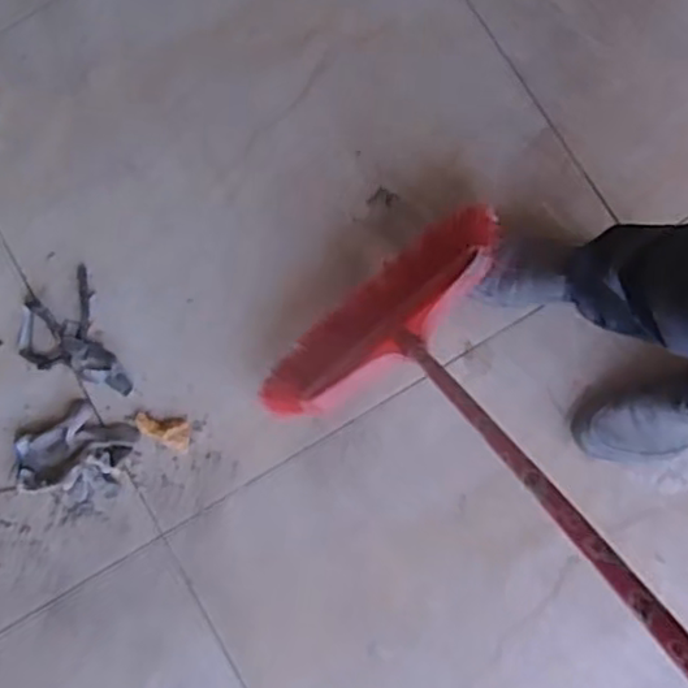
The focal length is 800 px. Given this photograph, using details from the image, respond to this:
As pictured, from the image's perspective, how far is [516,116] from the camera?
1.113 m

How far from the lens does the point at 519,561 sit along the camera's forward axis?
3.732 ft

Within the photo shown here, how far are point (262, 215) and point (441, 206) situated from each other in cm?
25.8

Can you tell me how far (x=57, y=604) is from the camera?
111.0 cm

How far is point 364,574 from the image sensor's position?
44.05 inches

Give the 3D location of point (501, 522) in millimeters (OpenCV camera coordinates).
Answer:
(214, 238, 1141)

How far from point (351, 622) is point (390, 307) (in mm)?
434

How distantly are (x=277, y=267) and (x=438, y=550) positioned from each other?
45.0 centimetres

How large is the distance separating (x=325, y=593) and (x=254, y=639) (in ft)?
0.374

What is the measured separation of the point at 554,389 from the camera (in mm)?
1132

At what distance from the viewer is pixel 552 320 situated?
1127 millimetres

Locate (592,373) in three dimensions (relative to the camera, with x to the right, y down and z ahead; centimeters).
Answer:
(34.3, 3.5, 113.2)

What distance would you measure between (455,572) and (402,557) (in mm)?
75

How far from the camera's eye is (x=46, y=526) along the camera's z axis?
111.1cm

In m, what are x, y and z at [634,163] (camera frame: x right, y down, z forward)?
(0.403, -0.256, 1.106)

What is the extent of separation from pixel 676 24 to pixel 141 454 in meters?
0.966

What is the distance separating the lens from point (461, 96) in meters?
1.122

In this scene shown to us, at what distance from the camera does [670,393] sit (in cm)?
104.9
